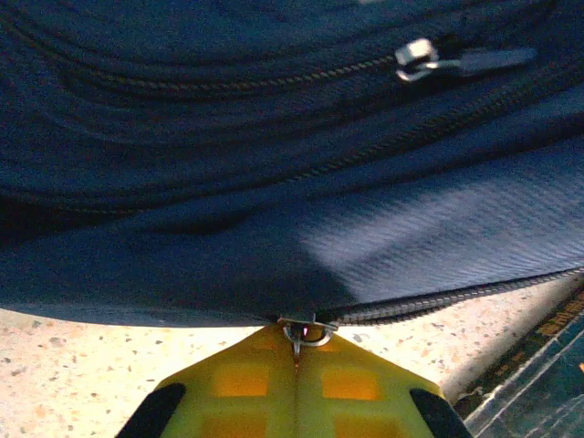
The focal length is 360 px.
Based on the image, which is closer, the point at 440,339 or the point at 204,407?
the point at 204,407

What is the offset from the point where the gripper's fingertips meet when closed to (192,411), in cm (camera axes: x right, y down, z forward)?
(-1.7, -0.3, -3.7)

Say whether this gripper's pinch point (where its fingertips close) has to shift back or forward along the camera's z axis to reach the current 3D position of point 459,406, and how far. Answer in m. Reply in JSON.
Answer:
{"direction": "forward", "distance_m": 0.066}

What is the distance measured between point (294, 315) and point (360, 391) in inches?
1.03

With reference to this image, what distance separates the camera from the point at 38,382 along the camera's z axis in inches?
5.32

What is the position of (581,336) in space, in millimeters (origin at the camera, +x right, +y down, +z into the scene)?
(137, 55, 166)

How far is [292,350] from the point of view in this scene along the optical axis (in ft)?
0.253

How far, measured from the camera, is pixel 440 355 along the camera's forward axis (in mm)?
165

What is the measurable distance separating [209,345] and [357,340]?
6.5 centimetres

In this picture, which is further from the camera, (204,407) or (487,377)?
(487,377)

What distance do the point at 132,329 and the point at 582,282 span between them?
22.0cm

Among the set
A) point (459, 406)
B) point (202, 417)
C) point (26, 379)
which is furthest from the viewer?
point (459, 406)

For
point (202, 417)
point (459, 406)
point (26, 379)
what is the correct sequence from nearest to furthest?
point (202, 417)
point (26, 379)
point (459, 406)

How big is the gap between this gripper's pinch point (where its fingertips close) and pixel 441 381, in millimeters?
107

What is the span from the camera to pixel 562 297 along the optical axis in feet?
0.593

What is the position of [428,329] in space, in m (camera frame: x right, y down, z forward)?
(0.064, 0.052, 0.166)

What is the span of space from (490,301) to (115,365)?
0.172m

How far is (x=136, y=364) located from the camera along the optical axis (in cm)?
14.2

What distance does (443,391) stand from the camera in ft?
0.538

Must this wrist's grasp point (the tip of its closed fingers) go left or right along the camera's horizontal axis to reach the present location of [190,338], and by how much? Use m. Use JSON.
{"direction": "left", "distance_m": 0.043}

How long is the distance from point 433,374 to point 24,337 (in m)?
0.174

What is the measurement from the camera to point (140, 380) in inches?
5.57

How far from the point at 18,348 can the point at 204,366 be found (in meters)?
0.111

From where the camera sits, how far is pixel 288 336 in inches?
3.28

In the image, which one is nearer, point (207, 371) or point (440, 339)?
point (207, 371)

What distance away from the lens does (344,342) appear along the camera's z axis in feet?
0.265

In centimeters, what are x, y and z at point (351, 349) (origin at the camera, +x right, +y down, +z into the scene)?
(1.3, 2.9, 7.7)
